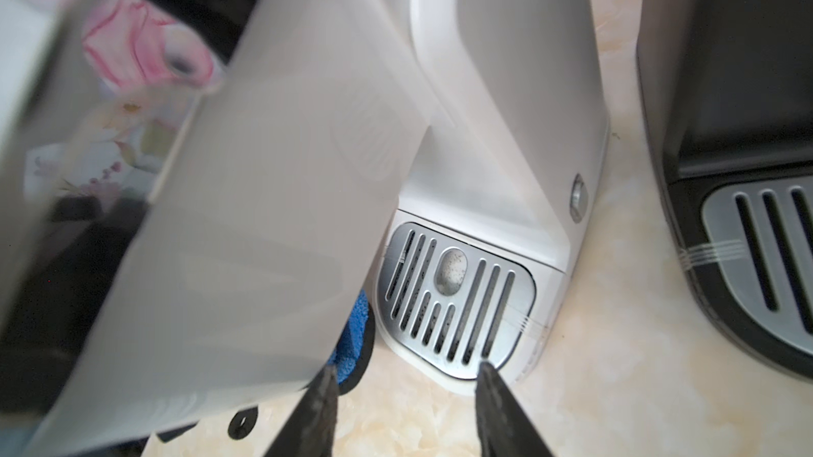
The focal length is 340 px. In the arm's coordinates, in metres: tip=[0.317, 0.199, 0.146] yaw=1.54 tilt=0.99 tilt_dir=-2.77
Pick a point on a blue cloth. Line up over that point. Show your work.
Blue cloth: pixel (346, 352)
Going straight down, the gripper lands at: (514, 373)
Error right in the image ≈ -0.089 m
Error up in the image ≈ 0.008 m
Image right, in the arm's axes = (cos(yaw), sin(yaw)) = (cos(1.54), sin(1.54)) = (0.031, 1.000)
Image up, in the arm's axes = (-sin(yaw), cos(yaw)) = (-1.000, 0.031)
Move = error right × image right + error up × image up = -0.089 × (0.031, 1.000) + 0.008 × (-1.000, 0.031) = (-0.011, -0.089) m
New position = tip + move = (0.317, 0.199) + (-0.011, -0.089) = (0.306, 0.110) m
Distance to move = √((-0.011)² + (-0.089)²) = 0.090 m
Lined up before the move (within 0.02 m)? 0.090 ≥ 0.02, so no
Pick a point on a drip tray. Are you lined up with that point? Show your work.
Drip tray: pixel (797, 222)
Going straight down, the gripper lands at: (514, 373)
Error right in the image ≈ 0.126 m
Error up in the image ≈ 0.058 m
Image right, in the arm's axes = (cos(yaw), sin(yaw)) = (cos(1.54), sin(1.54)) = (0.031, 1.000)
Image up, in the arm's axes = (-sin(yaw), cos(yaw)) = (-1.000, 0.031)
Move = error right × image right + error up × image up = 0.126 × (0.031, 1.000) + 0.058 × (-1.000, 0.031) = (-0.054, 0.128) m
New position = tip + move = (0.317, 0.199) + (-0.054, 0.128) = (0.263, 0.327) m
Distance to move = √((-0.054)² + 0.128²) = 0.139 m
Lined up (within 0.02 m)? 0.139 ≥ 0.02, so no
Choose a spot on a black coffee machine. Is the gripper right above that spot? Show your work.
Black coffee machine: pixel (773, 36)
Going straight down, the gripper lands at: (514, 373)
Error right in the image ≈ 0.111 m
Error up in the image ≈ 0.093 m
Image right, in the arm's axes = (cos(yaw), sin(yaw)) = (cos(1.54), sin(1.54)) = (0.031, 1.000)
Image up, in the arm's axes = (-sin(yaw), cos(yaw)) = (-1.000, 0.031)
Move = error right × image right + error up × image up = 0.111 × (0.031, 1.000) + 0.093 × (-1.000, 0.031) = (-0.090, 0.114) m
New position = tip + move = (0.317, 0.199) + (-0.090, 0.114) = (0.227, 0.313) m
Distance to move = √((-0.090)² + 0.114²) = 0.145 m
Lined up (within 0.02 m)? 0.145 ≥ 0.02, so no
